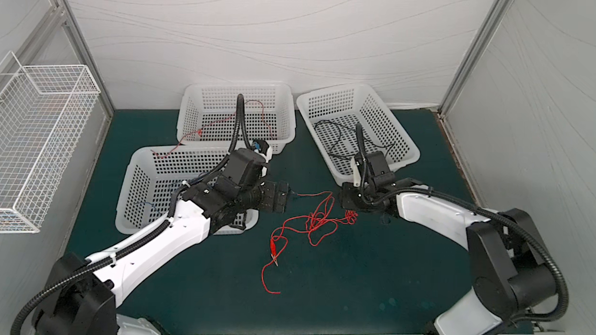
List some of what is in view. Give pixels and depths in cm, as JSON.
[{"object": "white basket", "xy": [331, 115], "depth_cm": 121.3}]
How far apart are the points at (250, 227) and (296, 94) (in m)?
0.49
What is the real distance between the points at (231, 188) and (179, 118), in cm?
52.8
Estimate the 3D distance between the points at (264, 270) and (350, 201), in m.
0.27
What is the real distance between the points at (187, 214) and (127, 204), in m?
0.43
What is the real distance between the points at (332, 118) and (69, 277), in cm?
95.2
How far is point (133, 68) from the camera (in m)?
1.14
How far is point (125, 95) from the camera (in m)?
1.22
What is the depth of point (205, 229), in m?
0.56
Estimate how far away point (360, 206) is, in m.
0.83
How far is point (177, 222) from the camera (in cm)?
53.5
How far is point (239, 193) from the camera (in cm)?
62.3
